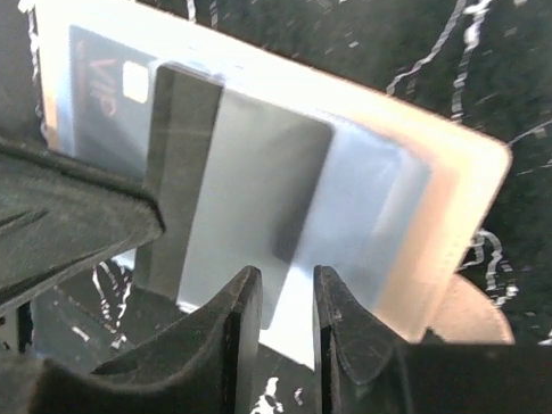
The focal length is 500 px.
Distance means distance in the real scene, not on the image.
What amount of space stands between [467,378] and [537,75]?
0.326 ft

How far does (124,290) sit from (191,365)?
0.164 meters

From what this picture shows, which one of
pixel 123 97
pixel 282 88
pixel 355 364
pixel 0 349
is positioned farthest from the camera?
pixel 0 349

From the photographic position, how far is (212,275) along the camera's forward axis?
0.580ft

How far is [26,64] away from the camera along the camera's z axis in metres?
0.198

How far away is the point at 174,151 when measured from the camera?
16.0 cm

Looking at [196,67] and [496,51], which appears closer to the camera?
[496,51]

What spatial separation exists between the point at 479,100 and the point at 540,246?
0.042 m

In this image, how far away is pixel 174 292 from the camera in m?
0.190

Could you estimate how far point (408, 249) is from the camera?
0.456 ft

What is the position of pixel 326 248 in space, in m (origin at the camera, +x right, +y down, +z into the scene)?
(0.016, 0.013, 0.152)

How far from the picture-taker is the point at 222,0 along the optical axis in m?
0.143

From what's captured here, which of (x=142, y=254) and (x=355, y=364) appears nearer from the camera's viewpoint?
(x=355, y=364)

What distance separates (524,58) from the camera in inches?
4.30

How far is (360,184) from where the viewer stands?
0.138 meters

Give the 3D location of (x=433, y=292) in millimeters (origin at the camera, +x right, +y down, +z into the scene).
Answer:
(46, 25, 140)

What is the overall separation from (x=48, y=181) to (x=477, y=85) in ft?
0.399

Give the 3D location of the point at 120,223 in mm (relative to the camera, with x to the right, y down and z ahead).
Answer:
(-50, 5, 163)

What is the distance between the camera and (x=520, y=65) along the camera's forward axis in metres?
0.110

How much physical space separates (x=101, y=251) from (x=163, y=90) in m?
0.056

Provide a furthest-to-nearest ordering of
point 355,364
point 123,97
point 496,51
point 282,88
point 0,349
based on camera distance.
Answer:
1. point 0,349
2. point 123,97
3. point 282,88
4. point 496,51
5. point 355,364

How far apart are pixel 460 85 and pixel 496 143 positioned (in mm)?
17

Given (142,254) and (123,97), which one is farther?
(142,254)
